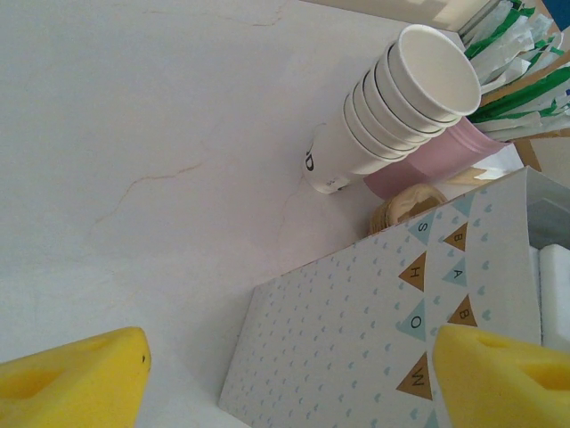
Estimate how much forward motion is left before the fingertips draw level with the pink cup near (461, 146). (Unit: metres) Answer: 0.289 metres
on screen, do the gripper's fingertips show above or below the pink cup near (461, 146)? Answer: below
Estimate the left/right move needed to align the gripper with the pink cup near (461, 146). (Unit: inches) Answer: right: 7.1 inches
